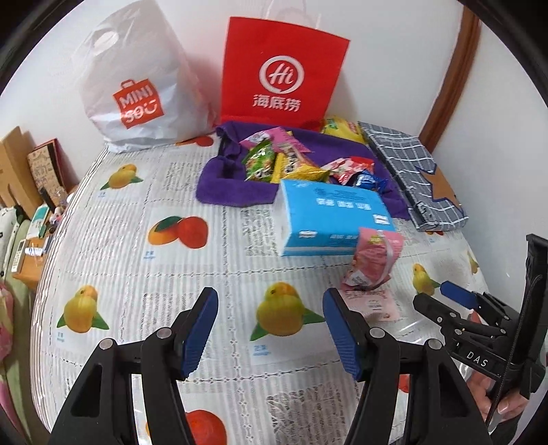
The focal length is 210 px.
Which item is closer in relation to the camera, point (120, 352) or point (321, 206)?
point (120, 352)

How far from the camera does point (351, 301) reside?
225mm

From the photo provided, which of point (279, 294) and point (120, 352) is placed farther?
point (279, 294)

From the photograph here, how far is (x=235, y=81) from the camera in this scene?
32.1cm

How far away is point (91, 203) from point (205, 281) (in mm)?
253

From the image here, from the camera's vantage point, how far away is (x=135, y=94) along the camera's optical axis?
10.01 inches

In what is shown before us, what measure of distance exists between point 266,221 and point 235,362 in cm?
18.7

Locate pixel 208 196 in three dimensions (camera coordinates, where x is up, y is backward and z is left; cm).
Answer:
(5.9, -28.7, 8.7)

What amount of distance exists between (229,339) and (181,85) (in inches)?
15.68

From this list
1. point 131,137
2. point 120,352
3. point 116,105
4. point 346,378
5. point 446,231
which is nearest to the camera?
point 120,352

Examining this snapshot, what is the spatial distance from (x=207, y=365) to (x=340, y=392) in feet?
0.469

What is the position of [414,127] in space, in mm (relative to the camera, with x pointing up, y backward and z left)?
(398, -544, -520)

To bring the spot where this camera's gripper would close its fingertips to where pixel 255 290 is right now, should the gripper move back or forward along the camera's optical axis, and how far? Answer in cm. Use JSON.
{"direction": "forward", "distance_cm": 10.1}

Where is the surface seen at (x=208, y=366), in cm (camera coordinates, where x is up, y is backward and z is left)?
(-12.6, -17.2, 6.0)

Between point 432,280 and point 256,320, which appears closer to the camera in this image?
point 256,320

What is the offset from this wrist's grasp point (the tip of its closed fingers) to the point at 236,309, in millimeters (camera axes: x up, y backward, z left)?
(-42, -83, 35)

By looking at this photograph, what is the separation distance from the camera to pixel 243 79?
12.59 inches

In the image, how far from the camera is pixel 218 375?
169 mm

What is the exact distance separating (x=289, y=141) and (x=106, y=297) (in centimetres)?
35.3

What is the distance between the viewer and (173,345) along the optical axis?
6.8 centimetres

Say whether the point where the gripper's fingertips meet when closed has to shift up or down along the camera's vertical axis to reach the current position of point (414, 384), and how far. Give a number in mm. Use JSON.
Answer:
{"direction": "down", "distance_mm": 23}

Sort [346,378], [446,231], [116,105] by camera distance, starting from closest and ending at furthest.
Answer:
[346,378] → [116,105] → [446,231]

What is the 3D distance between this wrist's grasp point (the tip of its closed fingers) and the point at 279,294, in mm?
107

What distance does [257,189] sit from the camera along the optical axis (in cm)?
28.3

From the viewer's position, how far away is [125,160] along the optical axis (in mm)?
328

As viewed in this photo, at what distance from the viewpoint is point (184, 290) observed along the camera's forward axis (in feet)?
0.708

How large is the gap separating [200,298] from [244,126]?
0.399 meters
